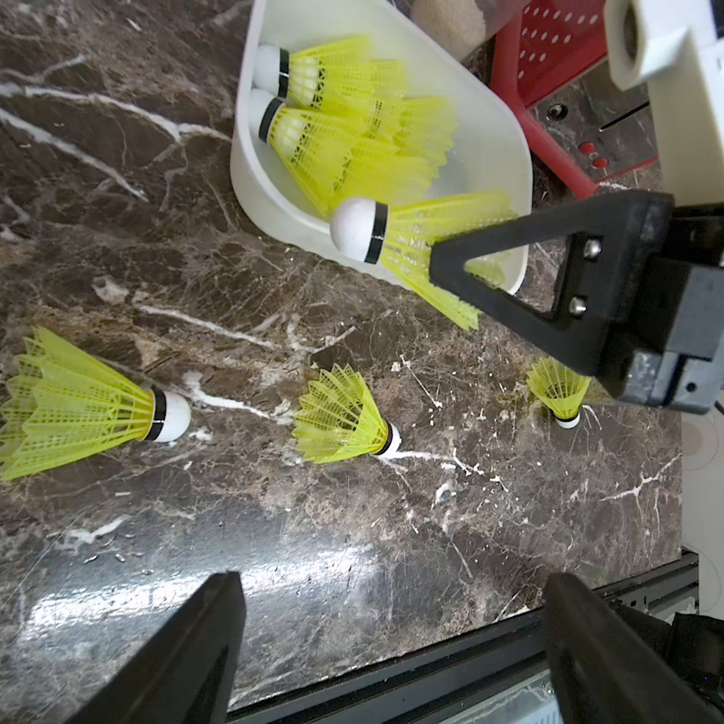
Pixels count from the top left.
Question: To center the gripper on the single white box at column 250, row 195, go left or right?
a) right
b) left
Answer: b

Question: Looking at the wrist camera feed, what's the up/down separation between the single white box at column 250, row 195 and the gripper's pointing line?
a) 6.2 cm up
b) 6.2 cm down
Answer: a

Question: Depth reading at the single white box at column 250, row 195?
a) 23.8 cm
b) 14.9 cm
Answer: a

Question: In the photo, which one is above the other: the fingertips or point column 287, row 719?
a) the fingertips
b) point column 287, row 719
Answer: a

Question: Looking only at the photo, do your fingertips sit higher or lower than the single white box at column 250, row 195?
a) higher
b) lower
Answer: b

